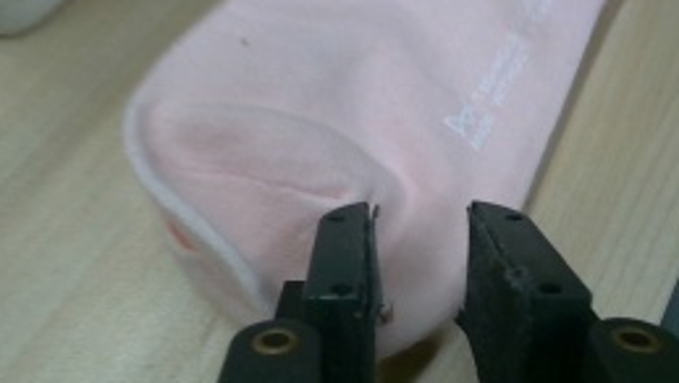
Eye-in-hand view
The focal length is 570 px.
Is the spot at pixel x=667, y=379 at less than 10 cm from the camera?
yep

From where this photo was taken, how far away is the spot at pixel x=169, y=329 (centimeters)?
11.6 cm

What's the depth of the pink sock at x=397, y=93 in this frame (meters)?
0.121 m

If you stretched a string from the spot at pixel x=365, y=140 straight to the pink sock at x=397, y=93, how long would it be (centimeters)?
1.8 cm

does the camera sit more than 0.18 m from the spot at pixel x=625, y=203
nope

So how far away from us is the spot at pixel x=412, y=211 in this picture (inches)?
4.0 in

